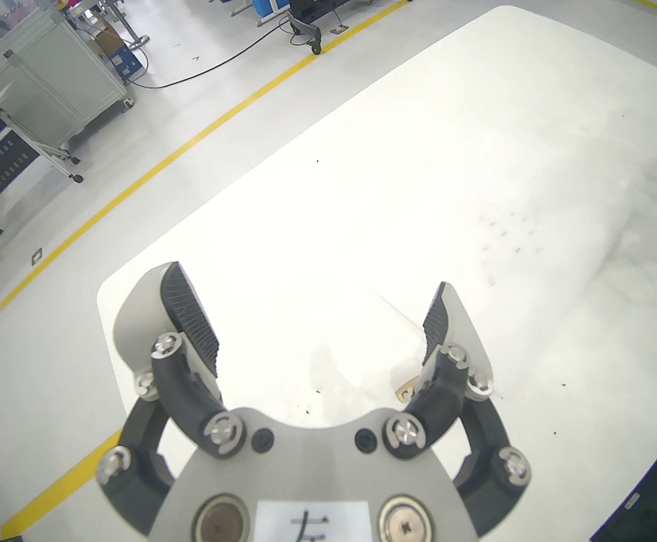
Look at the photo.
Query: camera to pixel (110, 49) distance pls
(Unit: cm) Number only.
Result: 242.9
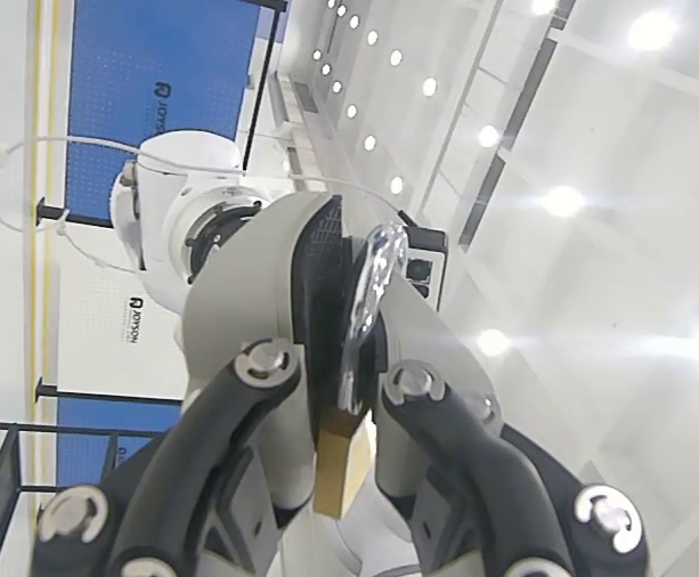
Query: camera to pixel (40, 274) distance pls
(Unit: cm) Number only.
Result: 347.9
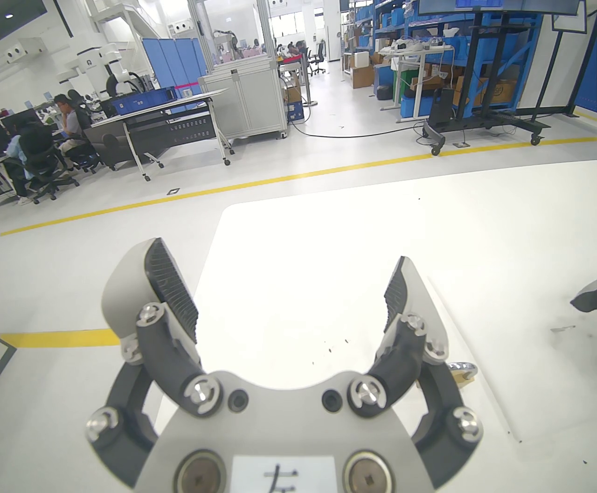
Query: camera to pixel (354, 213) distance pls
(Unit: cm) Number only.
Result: 44.0
